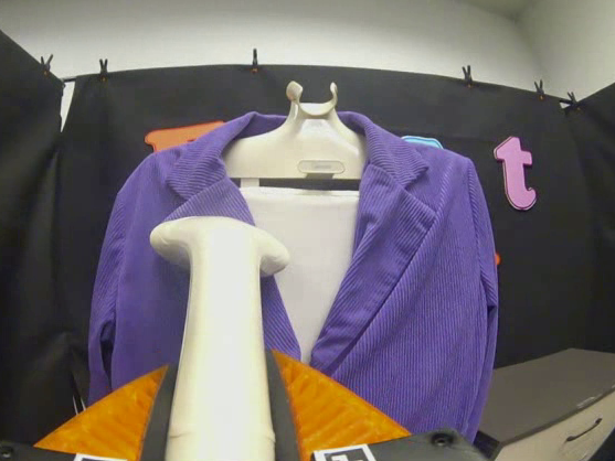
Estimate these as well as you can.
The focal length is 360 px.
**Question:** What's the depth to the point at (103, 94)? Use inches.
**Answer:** 41.9 in.

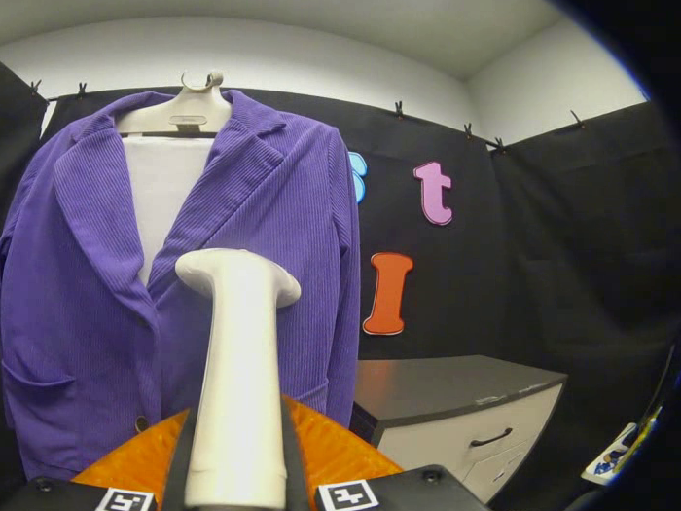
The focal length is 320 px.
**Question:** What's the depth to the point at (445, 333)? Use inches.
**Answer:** 46.2 in.

